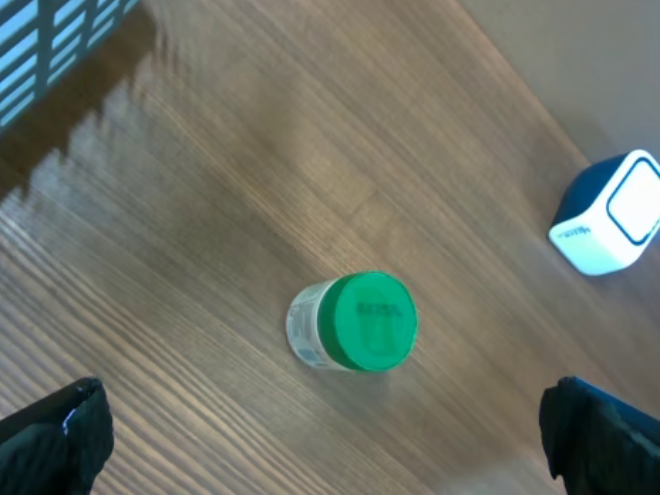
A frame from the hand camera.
**Question:** Measure how far the green-capped jar is from the gripper's fingertips.
A) 0.20 m
B) 0.10 m
**Answer:** A

